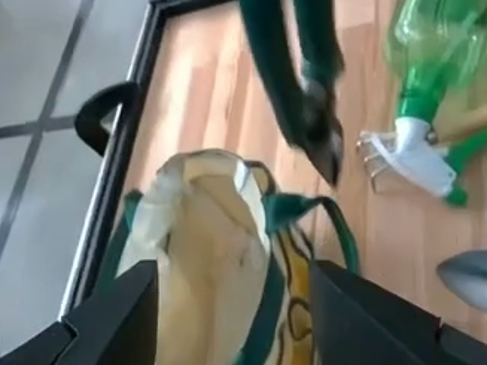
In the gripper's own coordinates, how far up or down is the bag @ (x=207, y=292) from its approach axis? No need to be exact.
down by 10 centimetres
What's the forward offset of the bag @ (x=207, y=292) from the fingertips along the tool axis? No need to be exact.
17 centimetres
